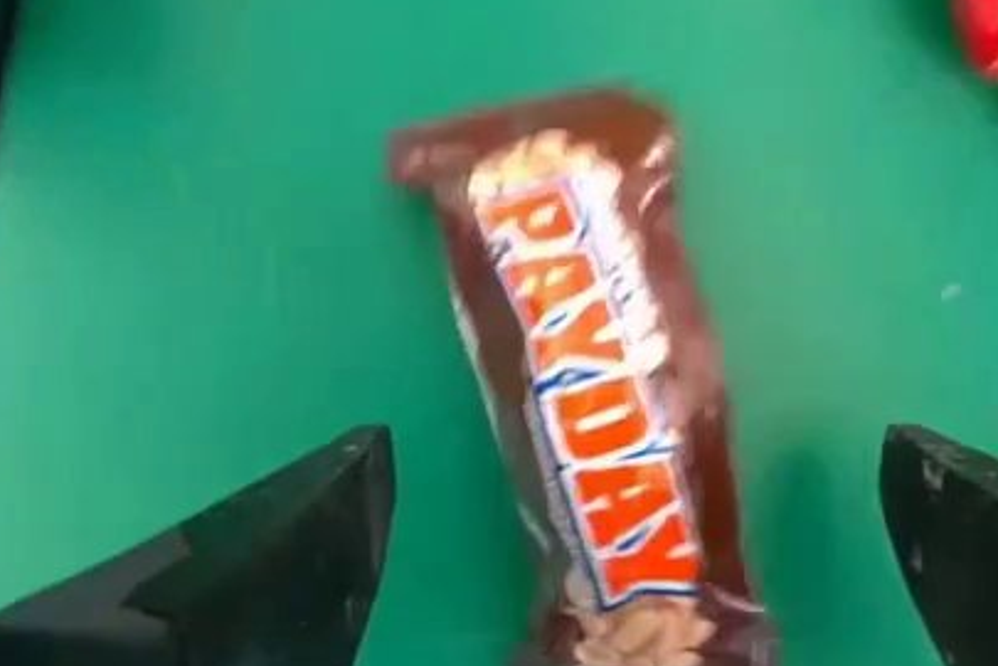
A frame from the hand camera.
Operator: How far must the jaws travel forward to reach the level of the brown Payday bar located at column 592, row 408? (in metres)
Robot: Around 0.007m forward.
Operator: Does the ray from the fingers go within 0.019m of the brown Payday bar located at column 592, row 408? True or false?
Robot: True
